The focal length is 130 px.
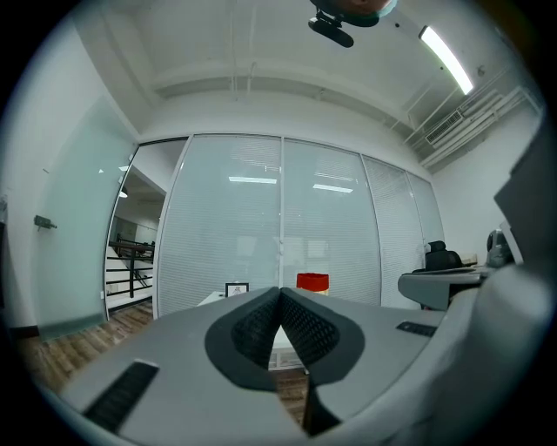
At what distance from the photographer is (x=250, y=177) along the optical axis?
3.836ft

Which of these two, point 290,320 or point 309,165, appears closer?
point 290,320

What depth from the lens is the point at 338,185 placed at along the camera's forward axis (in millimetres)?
1284

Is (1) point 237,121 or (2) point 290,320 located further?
(1) point 237,121

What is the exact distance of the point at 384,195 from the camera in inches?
53.63

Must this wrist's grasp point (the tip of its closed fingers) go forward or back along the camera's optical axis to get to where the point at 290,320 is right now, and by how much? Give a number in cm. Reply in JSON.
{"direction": "back", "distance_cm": 2.6}

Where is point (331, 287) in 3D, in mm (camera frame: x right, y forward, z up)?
(451, 999, -558)

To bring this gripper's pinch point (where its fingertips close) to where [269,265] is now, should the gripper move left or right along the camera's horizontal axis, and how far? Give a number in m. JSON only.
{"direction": "left", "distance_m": 0.074}

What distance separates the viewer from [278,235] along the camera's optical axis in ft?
3.489

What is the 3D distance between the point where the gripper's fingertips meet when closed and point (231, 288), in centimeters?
77.0

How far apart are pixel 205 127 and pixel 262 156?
0.851m

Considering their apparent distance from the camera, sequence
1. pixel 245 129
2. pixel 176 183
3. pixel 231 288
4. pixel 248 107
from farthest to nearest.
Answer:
1. pixel 248 107
2. pixel 245 129
3. pixel 176 183
4. pixel 231 288

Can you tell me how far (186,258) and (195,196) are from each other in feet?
1.766

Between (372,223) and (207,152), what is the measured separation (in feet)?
6.240

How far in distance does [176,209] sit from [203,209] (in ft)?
0.874

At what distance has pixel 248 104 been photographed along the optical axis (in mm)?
1458

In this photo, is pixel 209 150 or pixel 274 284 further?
pixel 209 150

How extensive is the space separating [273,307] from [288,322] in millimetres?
17

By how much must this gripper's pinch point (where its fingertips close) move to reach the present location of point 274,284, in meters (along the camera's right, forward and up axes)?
(-0.033, 0.847, -0.436)

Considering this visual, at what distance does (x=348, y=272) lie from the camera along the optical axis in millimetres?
1051

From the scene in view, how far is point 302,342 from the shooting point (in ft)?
0.224

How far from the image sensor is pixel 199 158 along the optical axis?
115.6 cm

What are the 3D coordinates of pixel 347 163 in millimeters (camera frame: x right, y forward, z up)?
(844, 1402, 703)

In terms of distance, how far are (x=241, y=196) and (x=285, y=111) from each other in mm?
1413

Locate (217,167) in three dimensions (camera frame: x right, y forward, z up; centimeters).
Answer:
(-58.7, 115.2, 52.0)

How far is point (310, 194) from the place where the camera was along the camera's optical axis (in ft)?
3.944

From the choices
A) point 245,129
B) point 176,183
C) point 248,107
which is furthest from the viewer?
point 248,107
